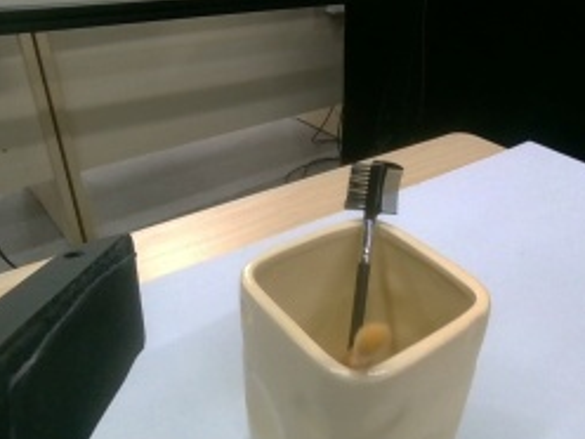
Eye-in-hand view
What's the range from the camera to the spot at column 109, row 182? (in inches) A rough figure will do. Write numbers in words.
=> sixty-nine inches
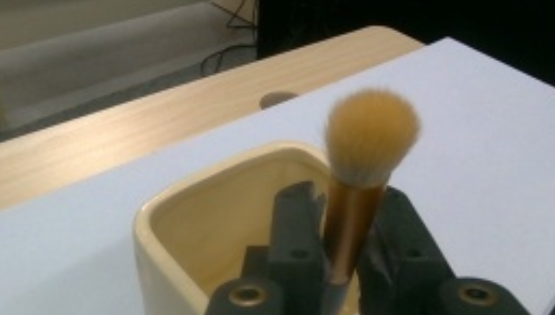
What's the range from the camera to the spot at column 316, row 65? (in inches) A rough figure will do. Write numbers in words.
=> twenty-one inches
